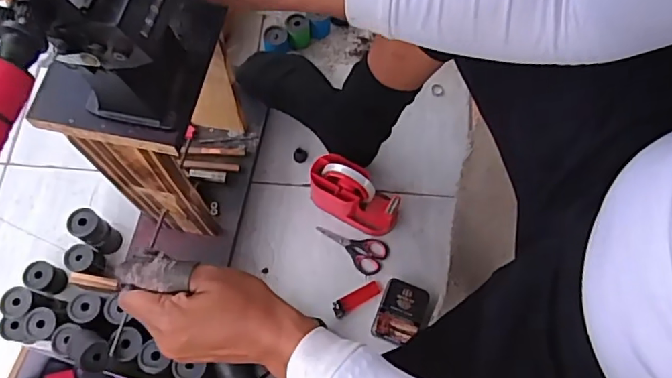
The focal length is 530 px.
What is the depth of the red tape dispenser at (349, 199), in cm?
84.1
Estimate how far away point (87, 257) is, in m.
0.79
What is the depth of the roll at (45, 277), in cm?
80.5
